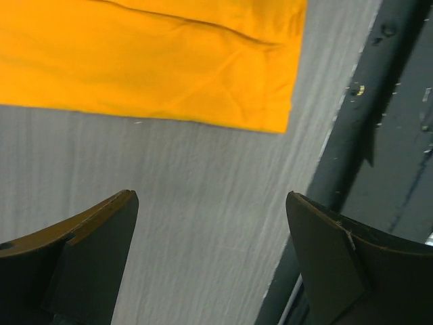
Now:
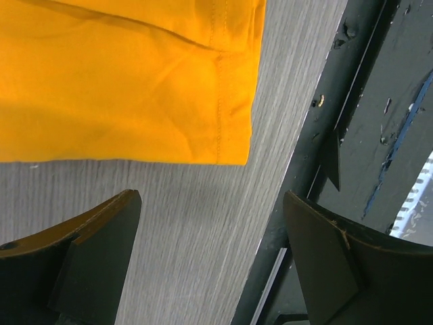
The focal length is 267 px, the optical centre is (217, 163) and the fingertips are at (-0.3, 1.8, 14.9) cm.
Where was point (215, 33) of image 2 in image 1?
[264, 31]
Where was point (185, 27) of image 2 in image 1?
[243, 27]
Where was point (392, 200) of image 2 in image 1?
out of view
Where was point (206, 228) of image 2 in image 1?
[253, 188]
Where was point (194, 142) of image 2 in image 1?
[246, 111]
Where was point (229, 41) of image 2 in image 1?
[273, 36]
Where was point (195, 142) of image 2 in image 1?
[246, 111]
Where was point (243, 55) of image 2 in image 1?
[285, 48]
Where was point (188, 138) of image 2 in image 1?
[241, 108]
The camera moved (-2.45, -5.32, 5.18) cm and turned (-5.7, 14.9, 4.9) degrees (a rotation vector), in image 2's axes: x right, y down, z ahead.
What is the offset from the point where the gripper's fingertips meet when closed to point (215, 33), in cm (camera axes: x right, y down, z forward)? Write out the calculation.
Same point in image 1: (264, 31)
Lens distortion: small
With the camera's turn undone = (264, 31) rotated by (5.7, -14.9, -4.9) degrees = (182, -4)
Disparity in y = -4 - 33 = -37 px
Pixels from centre = -4 - 163 = -167 px
Depth = (focal length × move down - pixels from centre × move ahead) / disparity = (267 × (-5.32) - (-167) × 5.18) / (-37) = (-1420.44 - (-865.06)) / (-37) = -555.38 / (-37) = 15.0 cm
Right of the camera = (x - centre x) × depth / focal length = (215 - 217) × 15.0 / 267 = -0.1 cm
Down from the camera = (y - centre y) × depth / focal length = (33 - 163) × 15.0 / 267 = -7.3 cm
From the fingertips = (right, down, depth) - fingertips = (-0.1, -7.3, 15.0) - (-0.3, 1.8, 14.9) = (0.2, -9.1, 0.1) cm
Between the fingers? no
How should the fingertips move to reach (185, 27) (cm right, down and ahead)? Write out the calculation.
Same point in image 1: (243, 27)
Lens distortion: small
With the camera's turn undone = (243, 27) rotated by (5.7, -14.9, -4.9) degrees = (159, -10)
Disparity in y = -10 - 27 = -37 px
Pixels from centre = -10 - 163 = -173 px
Depth = (focal length × move down - pixels from centre × move ahead) / disparity = (267 × (-5.32) - (-173) × 5.18) / (-37) = (-1420.44 - (-896.14)) / (-37) = -524.3 / (-37) = 14.2 cm
Right of the camera = (x - centre x) × depth / focal length = (185 - 217) × 14.2 / 267 = -1.7 cm
Down from the camera = (y - centre y) × depth / focal length = (27 - 163) × 14.2 / 267 = -7.2 cm
From the fingertips = (right, down, depth) - fingertips = (-1.7, -7.2, 14.2) - (-0.3, 1.8, 14.9) = (-1.4, -9.0, -0.7) cm
Between the fingers? no
